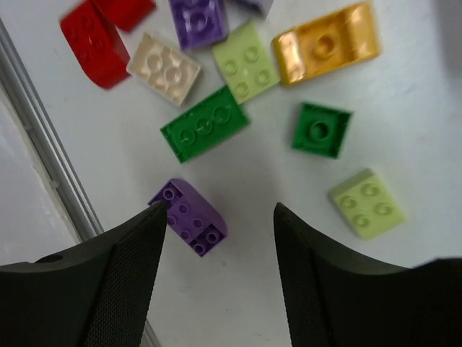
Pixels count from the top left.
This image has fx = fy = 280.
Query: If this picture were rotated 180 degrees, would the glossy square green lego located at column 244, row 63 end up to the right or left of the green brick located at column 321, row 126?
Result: right
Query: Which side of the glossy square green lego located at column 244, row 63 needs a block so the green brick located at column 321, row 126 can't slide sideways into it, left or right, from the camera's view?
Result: right
